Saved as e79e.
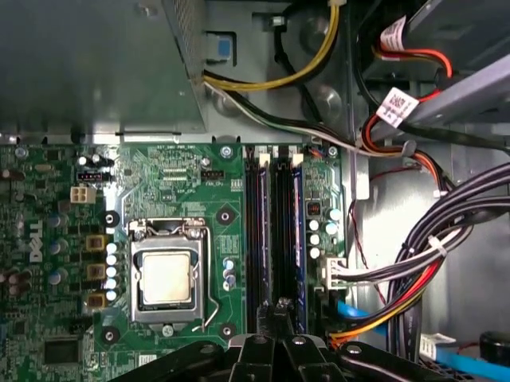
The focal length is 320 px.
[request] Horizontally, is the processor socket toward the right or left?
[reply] Left.
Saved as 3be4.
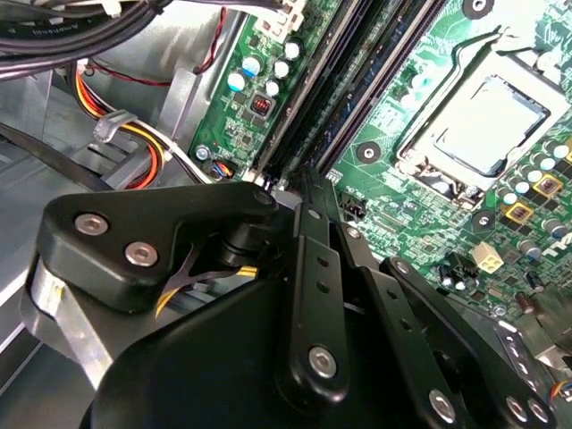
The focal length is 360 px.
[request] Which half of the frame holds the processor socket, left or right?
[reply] Right.
